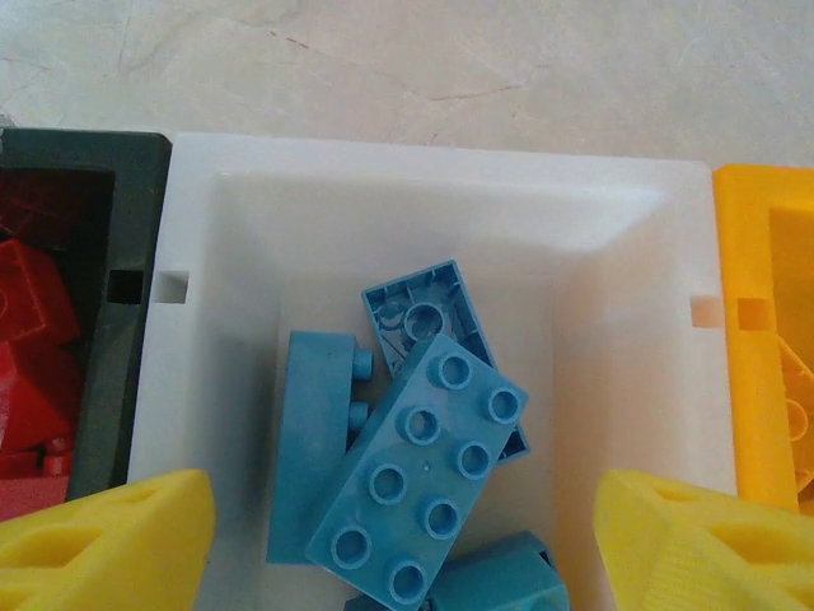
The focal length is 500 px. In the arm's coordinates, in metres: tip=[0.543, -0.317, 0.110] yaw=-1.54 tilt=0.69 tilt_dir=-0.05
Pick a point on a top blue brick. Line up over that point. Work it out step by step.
Top blue brick: pixel (420, 471)
Going straight down, the gripper lands at: (395, 480)
Error right in the image ≈ 0.006 m
Error up in the image ≈ 0.002 m
Image right, in the arm's axes = (cos(yaw), sin(yaw)) = (cos(-1.54), sin(-1.54)) = (0.031, -1.000)
Image up, in the arm's axes = (-sin(yaw), cos(yaw)) = (1.000, 0.031)
Move = error right × image right + error up × image up = 0.006 × (0.031, -1.000) + 0.002 × (1.000, 0.031) = (0.002, -0.006) m
Target = tip + move = (0.543, -0.317) + (0.002, -0.006) = (0.545, -0.323) m
Distance to move = √(0.002² + (-0.006)²) = 0.006 m
Lined up already (within 0.02 m)? 0.006 < 0.02, so yes
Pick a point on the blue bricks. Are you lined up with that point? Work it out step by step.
Blue bricks: pixel (318, 433)
Going straight down, the gripper lands at: (395, 480)
Error right in the image ≈ -0.021 m
Error up in the image ≈ 0.011 m
Image right, in the arm's axes = (cos(yaw), sin(yaw)) = (cos(-1.54), sin(-1.54)) = (0.031, -1.000)
Image up, in the arm's axes = (-sin(yaw), cos(yaw)) = (1.000, 0.031)
Move = error right × image right + error up × image up = -0.021 × (0.031, -1.000) + 0.011 × (1.000, 0.031) = (0.010, 0.021) m
Target = tip + move = (0.543, -0.317) + (0.010, 0.021) = (0.553, -0.296) m
Distance to move = √(0.010² + 0.021²) = 0.023 m
Lined up (within 0.02 m)? 0.023 ≥ 0.02, so no
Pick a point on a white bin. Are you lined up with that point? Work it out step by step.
White bin: pixel (191, 382)
Going straight down, the gripper lands at: (395, 480)
Error right in the image ≈ -0.042 m
Error up in the image ≈ 0.022 m
Image right, in the arm's axes = (cos(yaw), sin(yaw)) = (cos(-1.54), sin(-1.54)) = (0.031, -1.000)
Image up, in the arm's axes = (-sin(yaw), cos(yaw)) = (1.000, 0.031)
Move = error right × image right + error up × image up = -0.042 × (0.031, -1.000) + 0.022 × (1.000, 0.031) = (0.021, 0.043) m
Target = tip + move = (0.543, -0.317) + (0.021, 0.043) = (0.564, -0.274) m
Distance to move = √(0.021² + 0.043²) = 0.048 m
Lined up (within 0.02 m)? 0.048 ≥ 0.02, so no
